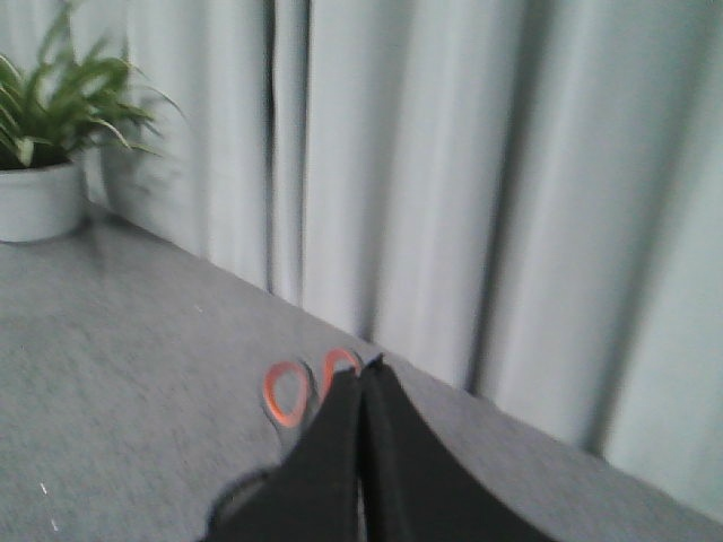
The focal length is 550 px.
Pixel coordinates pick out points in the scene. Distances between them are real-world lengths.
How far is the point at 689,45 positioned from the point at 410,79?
0.871ft

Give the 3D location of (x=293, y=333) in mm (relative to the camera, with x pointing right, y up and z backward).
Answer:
(-96, -98, -727)

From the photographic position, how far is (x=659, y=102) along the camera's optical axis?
1.481 feet

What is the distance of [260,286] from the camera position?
0.838 m

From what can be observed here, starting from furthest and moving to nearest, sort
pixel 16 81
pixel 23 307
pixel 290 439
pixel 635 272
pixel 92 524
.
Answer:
pixel 16 81, pixel 23 307, pixel 635 272, pixel 92 524, pixel 290 439

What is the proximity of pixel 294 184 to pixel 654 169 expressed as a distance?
1.382ft

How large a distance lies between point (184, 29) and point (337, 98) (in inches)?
12.08

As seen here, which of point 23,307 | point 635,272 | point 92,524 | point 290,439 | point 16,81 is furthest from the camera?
point 16,81

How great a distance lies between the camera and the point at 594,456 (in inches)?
21.39

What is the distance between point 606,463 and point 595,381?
7.8 centimetres

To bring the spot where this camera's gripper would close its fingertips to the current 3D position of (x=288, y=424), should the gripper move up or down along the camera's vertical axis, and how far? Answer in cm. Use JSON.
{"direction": "down", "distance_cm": 8.1}

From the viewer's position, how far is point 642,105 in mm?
453

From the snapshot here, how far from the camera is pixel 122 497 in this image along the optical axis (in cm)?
47.6

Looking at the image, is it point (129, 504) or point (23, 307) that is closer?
point (129, 504)

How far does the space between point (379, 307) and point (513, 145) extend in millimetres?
275

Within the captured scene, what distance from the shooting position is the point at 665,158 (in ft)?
1.527

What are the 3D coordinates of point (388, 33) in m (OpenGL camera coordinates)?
(0.024, 0.243, -0.597)

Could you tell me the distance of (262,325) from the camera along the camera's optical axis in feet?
2.430

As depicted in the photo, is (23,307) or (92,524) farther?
(23,307)

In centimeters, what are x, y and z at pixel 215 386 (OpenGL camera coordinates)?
(-16.8, -14.2, -61.8)

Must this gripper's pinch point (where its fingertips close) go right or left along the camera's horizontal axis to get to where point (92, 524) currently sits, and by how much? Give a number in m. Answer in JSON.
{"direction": "left", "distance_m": 0.221}

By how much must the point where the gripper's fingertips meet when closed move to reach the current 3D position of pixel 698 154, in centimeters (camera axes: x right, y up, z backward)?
(26.0, 11.4, -32.0)

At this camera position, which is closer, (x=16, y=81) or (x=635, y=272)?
(x=635, y=272)

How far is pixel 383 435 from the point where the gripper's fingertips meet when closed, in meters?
0.033

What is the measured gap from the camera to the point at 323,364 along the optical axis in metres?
0.666

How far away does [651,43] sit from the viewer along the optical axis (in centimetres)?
43.6

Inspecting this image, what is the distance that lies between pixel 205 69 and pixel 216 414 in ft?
1.616
